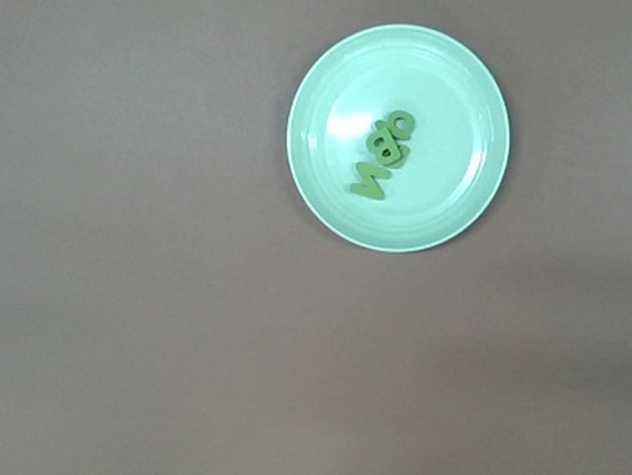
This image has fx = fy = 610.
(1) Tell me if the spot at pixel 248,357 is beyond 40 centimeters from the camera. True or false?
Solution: True
